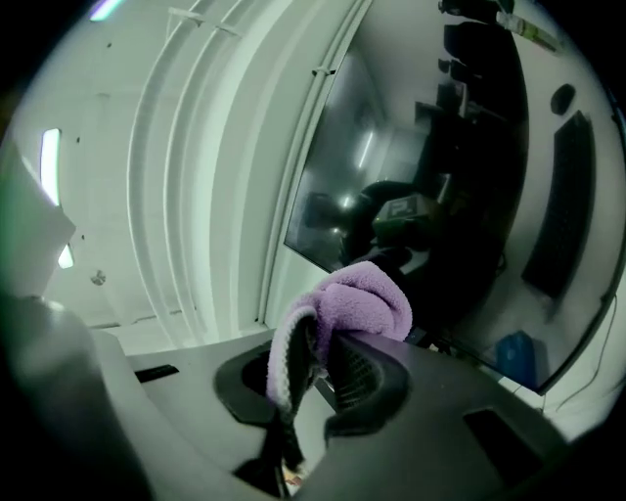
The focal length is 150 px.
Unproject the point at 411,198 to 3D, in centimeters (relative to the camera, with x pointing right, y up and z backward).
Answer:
(7.5, 4.3, -10.2)

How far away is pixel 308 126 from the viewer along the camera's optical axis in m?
0.646

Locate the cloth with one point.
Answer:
(342, 303)

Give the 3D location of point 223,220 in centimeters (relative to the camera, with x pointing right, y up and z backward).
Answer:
(-57.3, 19.2, -82.0)

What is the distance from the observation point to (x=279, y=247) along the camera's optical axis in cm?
89.0

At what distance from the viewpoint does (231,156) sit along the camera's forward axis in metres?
0.674

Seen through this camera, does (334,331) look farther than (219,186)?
No

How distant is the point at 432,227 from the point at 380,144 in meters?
0.082

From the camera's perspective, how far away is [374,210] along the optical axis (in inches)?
4.77

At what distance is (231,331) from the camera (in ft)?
4.116

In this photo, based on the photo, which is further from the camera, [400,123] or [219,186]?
[219,186]

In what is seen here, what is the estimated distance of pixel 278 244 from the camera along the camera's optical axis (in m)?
0.891

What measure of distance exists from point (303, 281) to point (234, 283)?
0.484 metres

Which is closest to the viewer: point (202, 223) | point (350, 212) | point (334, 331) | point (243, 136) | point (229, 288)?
point (334, 331)

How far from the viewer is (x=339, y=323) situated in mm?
88

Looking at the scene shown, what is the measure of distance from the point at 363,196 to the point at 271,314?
1.166 meters

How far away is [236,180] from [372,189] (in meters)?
0.899

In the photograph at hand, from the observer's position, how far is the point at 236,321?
102.0 centimetres
